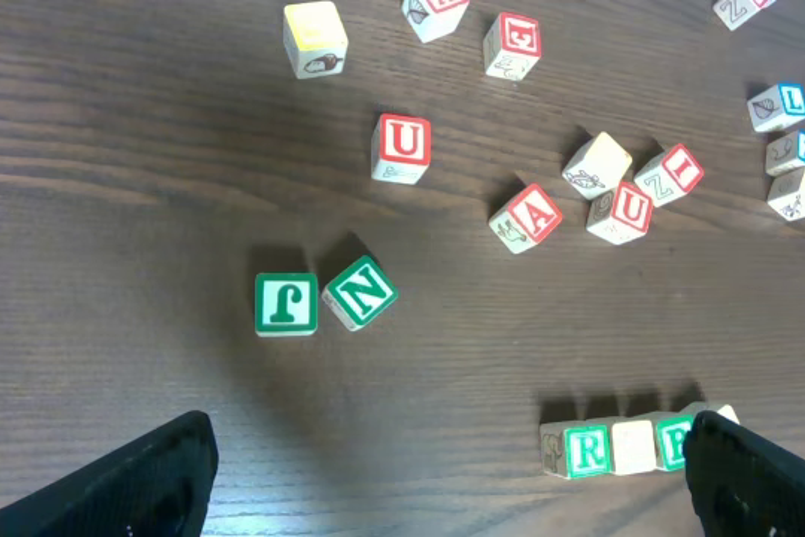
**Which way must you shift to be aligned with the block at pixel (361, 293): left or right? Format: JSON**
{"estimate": "left"}

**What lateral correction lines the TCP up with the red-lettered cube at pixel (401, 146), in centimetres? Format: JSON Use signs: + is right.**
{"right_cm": -2.6}

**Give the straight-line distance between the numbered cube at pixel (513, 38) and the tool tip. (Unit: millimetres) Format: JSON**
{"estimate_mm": 305}

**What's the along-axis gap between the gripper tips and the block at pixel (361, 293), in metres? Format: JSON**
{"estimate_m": 0.158}

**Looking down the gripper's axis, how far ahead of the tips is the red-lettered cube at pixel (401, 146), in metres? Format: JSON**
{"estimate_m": 0.217}

